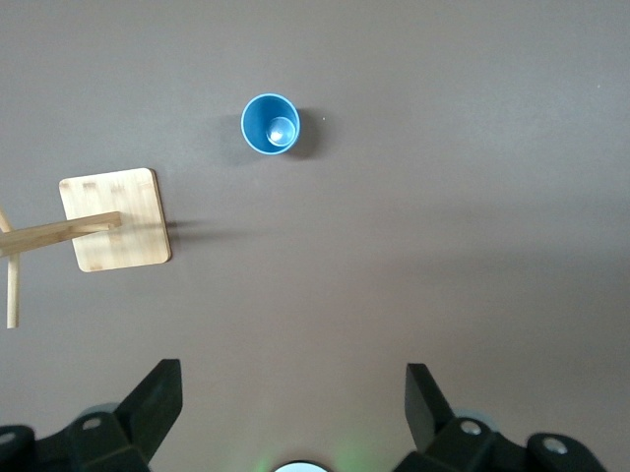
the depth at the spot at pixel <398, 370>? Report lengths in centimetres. 67.8 centimetres
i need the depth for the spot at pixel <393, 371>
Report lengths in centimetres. 67.9 centimetres
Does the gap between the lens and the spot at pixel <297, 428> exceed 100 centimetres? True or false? false
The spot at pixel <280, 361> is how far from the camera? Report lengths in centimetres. 68.3 centimetres
